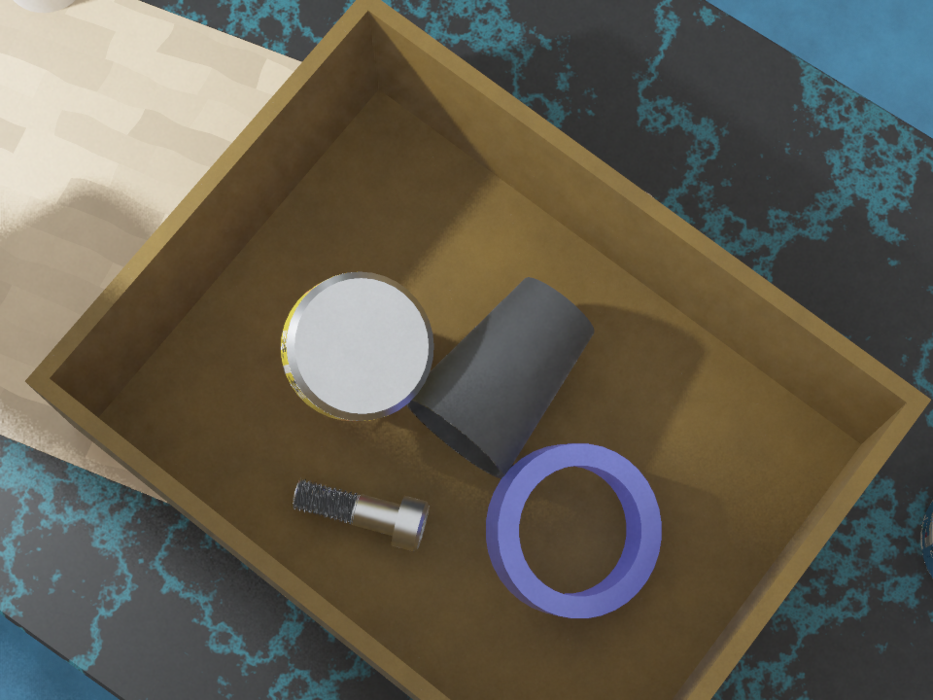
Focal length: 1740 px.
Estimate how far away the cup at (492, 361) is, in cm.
103.1
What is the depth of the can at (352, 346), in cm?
99.6
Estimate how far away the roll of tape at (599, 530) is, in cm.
104.4
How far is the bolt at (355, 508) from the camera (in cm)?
104.9
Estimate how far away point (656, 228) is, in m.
0.997
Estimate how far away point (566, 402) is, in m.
1.079
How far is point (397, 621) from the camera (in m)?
1.046
